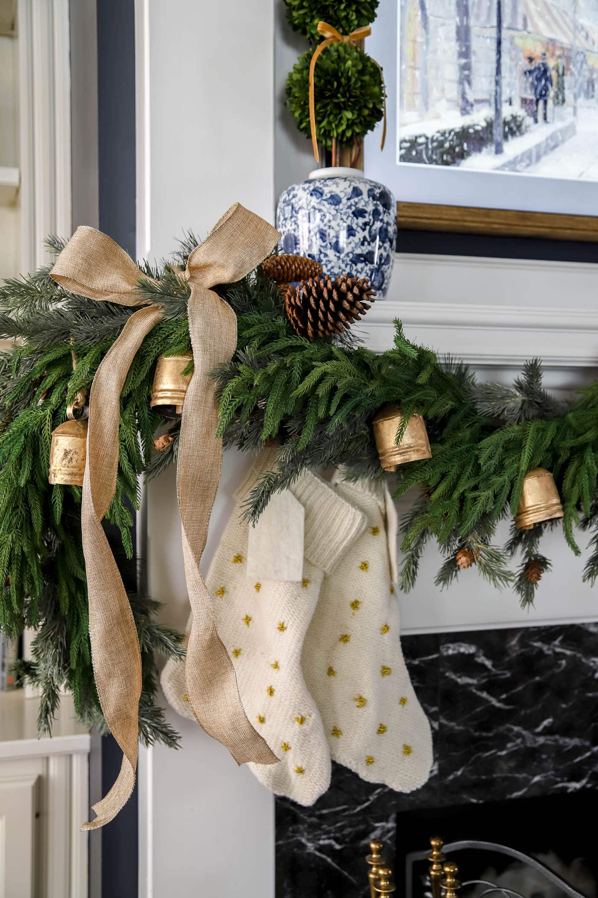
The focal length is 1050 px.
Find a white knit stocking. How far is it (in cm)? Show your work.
Location: (277, 638)
Edge pixels: (261, 465), (269, 786)
Span in pixels = sqrt((269 - 261)^2 + (786 - 465)^2) = 321 px
True span ≈ 50.0 cm
Depth = focal length * true span / span in pixels = 1050 * 50.0 / 321 = 163.6 cm
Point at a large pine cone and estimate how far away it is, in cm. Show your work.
Location: (327, 304)
Edge pixels: (288, 315), (374, 291)
Span in pixels = sqrt((374 - 288)^2 + (315 - 291)^2) = 89 px
True span ≈ 11.9 cm
Depth = focal length * true span / span in pixels = 1050 * 11.9 / 89 = 140.4 cm
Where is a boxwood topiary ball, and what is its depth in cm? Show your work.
Location: (336, 94)
Edge pixels: (323, 50), (352, 142)
Span in pixels = sqrt((352 - 323)^2 + (142 - 50)^2) = 96 px
True span ≈ 15.4 cm
Depth = focal length * true span / span in pixels = 1050 * 15.4 / 96 = 168.4 cm
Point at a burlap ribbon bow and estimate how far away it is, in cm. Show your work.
Location: (194, 481)
Edge pixels: (105, 822), (230, 208)
Span in pixels = sqrt((230 - 105)^2 + (822 - 208)^2) = 627 px
True span ≈ 81.5 cm
Depth = focal length * true span / span in pixels = 1050 * 81.5 / 627 = 136.5 cm
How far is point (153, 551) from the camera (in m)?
1.665
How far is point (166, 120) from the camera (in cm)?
164.9
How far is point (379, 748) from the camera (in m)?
1.687
